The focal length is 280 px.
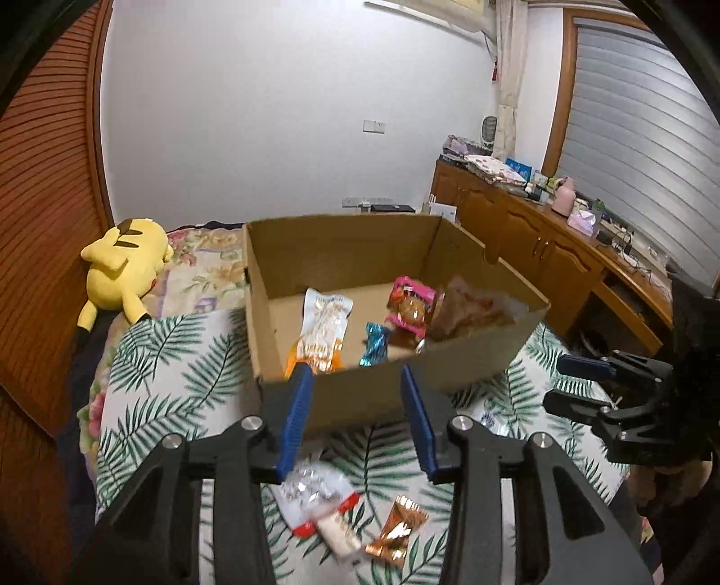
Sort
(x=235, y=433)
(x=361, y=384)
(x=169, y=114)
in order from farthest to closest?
(x=169, y=114) → (x=361, y=384) → (x=235, y=433)

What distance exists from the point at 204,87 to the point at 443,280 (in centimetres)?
182.9

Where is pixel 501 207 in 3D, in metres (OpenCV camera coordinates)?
(0.908, -0.581, 1.523)

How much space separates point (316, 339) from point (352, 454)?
0.462 feet

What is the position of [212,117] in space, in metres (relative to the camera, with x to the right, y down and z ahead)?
(-0.927, -1.150, 1.297)

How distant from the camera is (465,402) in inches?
11.64

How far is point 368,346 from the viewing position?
0.342 m

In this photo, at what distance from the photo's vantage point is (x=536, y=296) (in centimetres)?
27.8

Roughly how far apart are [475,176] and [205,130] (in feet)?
6.078

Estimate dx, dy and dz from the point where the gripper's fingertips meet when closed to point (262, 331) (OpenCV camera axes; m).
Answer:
(-0.084, -0.006, 0.100)

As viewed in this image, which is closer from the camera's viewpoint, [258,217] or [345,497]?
[345,497]

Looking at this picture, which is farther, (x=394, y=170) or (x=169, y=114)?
(x=394, y=170)

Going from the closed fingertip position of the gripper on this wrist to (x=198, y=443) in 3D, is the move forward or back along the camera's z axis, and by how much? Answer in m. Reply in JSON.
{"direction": "back", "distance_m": 0.062}

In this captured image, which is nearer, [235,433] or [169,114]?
[235,433]

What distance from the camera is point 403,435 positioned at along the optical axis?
0.850 feet

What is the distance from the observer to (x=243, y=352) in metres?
0.318

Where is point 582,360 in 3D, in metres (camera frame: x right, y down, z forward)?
(0.196, 0.054, 0.177)

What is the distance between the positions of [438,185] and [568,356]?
2.200m

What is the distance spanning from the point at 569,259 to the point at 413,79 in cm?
162.5

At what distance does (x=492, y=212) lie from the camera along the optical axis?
160.6 centimetres

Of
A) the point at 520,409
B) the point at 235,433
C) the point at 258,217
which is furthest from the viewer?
the point at 258,217

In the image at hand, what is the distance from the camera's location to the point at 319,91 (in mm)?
1438

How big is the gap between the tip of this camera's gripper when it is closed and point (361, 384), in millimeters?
65

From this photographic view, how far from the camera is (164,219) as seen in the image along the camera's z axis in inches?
62.34

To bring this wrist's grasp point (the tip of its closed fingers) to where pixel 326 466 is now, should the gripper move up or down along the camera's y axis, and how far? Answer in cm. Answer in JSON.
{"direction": "down", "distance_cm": 11.3}

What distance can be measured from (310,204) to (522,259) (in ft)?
4.988

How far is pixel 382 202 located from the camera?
216.7cm
